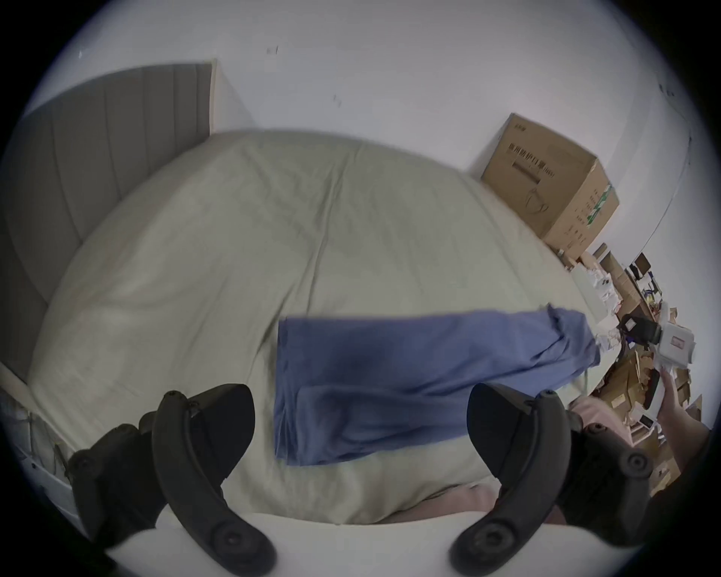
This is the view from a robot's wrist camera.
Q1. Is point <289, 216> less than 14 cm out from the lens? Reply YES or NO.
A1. NO

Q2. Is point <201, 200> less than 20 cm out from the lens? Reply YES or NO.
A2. NO

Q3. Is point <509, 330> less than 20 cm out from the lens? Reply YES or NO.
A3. NO

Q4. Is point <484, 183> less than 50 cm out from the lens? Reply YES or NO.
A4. NO

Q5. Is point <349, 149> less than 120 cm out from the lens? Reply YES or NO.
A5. YES

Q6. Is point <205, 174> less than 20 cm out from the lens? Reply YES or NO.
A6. NO

